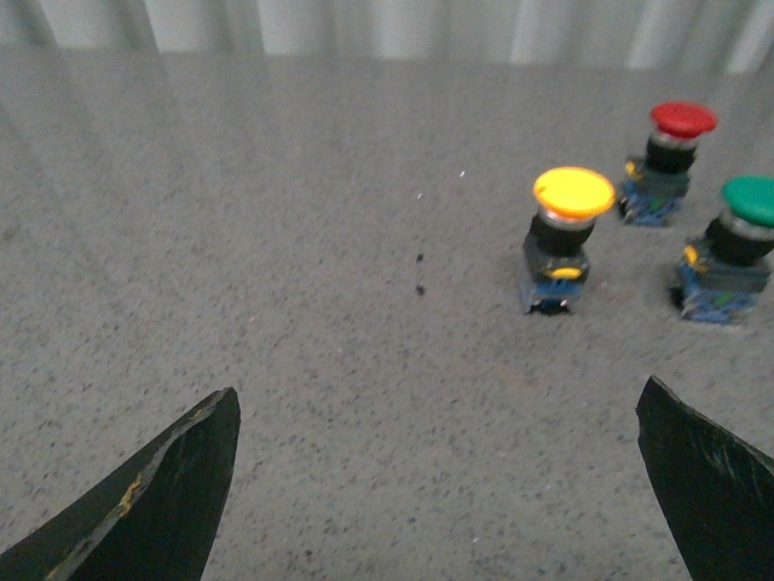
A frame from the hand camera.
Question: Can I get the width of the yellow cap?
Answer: 1.5 in

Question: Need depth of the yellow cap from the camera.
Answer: 9.2 in

